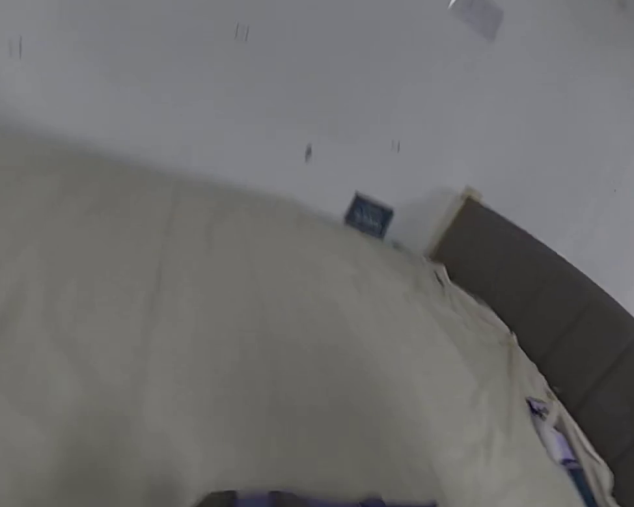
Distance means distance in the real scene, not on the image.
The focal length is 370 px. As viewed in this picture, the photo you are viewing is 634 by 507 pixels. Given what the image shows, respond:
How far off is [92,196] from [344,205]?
0.916 metres

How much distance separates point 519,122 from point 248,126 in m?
1.070

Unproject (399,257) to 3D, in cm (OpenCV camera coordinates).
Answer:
(25.4, 0.7, 113.5)

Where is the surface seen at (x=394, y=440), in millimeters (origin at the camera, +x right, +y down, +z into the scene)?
(97, 212, 388)

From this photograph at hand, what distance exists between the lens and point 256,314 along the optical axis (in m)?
0.465

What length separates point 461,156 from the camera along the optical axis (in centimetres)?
135.7

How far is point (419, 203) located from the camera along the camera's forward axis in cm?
140.1

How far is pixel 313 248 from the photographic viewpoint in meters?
0.808

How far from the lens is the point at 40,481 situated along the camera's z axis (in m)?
0.154

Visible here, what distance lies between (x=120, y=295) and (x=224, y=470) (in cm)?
22.2

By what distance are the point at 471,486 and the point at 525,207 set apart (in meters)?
1.491

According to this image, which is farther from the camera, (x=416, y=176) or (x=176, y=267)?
(x=416, y=176)

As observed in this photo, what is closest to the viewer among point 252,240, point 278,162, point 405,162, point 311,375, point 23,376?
point 23,376

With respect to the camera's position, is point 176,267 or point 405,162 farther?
point 405,162

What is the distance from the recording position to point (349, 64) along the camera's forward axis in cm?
109.6

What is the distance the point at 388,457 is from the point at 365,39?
115.3 centimetres

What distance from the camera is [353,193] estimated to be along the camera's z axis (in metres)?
1.308

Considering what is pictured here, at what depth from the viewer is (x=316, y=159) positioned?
1212 mm

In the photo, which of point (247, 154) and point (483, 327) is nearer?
point (483, 327)

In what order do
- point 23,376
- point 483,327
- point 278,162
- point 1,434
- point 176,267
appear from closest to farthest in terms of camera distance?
1. point 1,434
2. point 23,376
3. point 176,267
4. point 483,327
5. point 278,162

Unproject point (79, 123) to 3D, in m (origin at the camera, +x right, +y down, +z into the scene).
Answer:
(-0.676, -0.427, 0.920)

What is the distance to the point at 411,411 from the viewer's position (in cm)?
45.8

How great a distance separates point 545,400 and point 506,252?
0.476 meters
